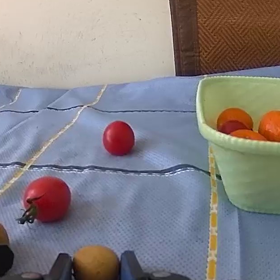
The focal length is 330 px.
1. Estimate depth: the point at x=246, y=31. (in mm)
Approximately 429 mm.
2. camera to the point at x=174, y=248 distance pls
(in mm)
That's 176 mm.
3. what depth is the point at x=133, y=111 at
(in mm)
Approximately 414 mm.
